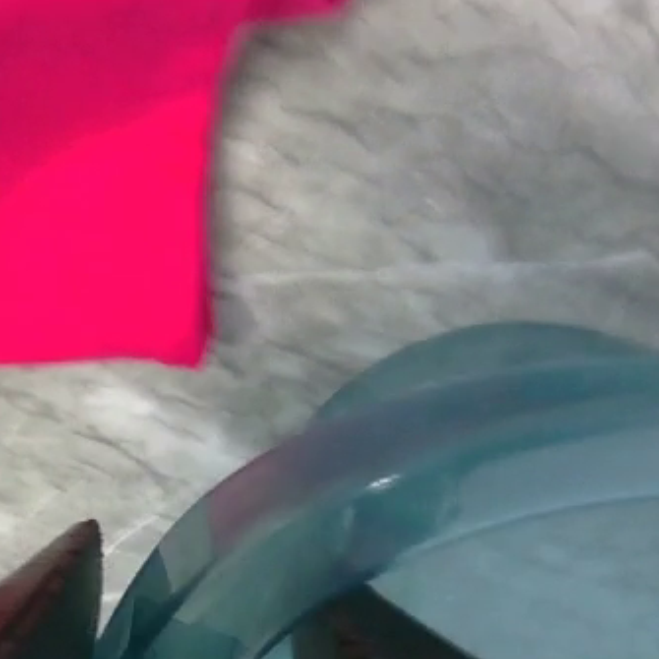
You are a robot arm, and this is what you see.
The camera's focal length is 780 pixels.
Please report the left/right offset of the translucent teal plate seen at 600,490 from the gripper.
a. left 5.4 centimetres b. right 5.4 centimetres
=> b
